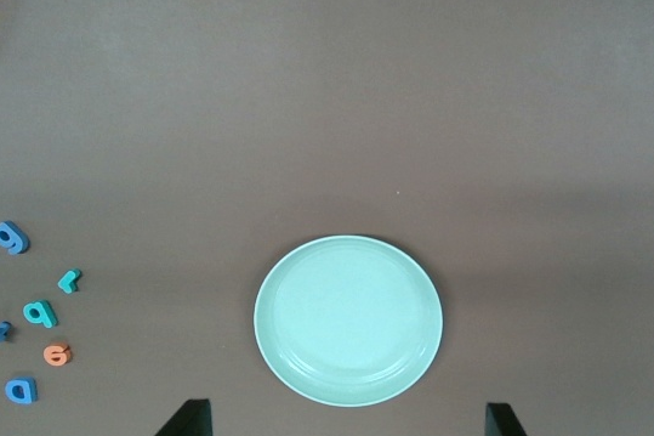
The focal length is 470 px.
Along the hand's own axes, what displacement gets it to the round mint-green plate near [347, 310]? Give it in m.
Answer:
You'd move 0.026 m left, 0.055 m down and 0.346 m forward.
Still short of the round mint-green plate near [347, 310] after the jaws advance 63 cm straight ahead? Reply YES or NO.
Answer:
NO
